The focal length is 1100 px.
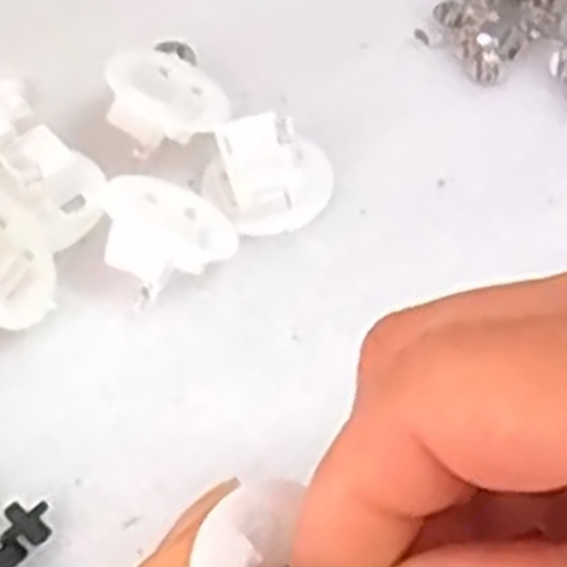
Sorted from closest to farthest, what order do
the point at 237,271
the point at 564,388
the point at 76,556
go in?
the point at 564,388 → the point at 76,556 → the point at 237,271

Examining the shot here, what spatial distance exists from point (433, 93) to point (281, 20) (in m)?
0.051

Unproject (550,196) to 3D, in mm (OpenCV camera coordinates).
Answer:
(68, -22, 273)

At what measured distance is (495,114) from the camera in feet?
0.947

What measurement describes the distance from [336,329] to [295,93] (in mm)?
73

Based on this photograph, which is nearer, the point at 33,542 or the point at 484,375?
the point at 484,375

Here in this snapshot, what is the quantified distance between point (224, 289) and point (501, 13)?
0.112 meters

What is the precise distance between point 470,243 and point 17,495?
0.117 m

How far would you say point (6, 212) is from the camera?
0.268 metres

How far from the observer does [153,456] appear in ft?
0.804

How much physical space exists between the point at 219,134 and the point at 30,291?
58 mm

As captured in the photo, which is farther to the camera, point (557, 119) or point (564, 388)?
point (557, 119)

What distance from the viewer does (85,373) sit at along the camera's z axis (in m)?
0.258

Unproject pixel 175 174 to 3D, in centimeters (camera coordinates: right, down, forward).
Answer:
(-2.7, -2.8, 28.5)

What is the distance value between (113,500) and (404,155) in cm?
11.2

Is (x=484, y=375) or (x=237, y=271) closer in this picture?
(x=484, y=375)

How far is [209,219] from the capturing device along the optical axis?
0.271 m

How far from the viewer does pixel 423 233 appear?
10.62 inches

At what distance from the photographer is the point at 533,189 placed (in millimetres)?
275

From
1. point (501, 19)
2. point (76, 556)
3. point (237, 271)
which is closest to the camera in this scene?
point (76, 556)

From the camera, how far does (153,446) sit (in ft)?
0.808

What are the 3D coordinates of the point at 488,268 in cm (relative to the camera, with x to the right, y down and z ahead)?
(4.9, -0.4, 26.1)

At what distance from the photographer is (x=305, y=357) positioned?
25.6 centimetres
